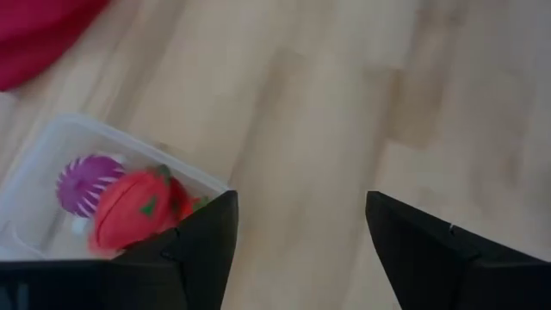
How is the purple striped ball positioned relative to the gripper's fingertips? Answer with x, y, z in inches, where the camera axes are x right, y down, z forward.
-6.5, -0.3, 4.8
